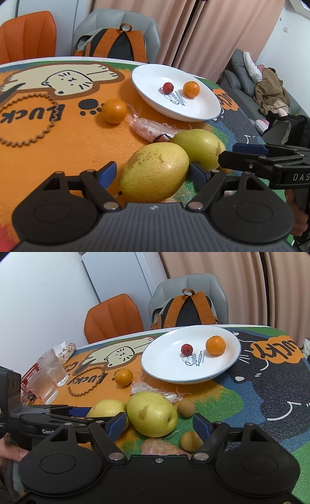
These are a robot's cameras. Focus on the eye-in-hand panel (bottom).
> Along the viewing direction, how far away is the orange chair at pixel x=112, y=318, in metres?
1.064 metres
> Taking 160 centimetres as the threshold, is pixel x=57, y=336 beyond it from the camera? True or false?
false
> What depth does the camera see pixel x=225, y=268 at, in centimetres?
95.2 centimetres
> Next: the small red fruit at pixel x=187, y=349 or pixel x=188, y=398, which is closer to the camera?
pixel x=188, y=398
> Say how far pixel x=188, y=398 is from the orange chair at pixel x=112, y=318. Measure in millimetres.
1071 millimetres
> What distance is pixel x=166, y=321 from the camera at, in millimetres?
691 millimetres
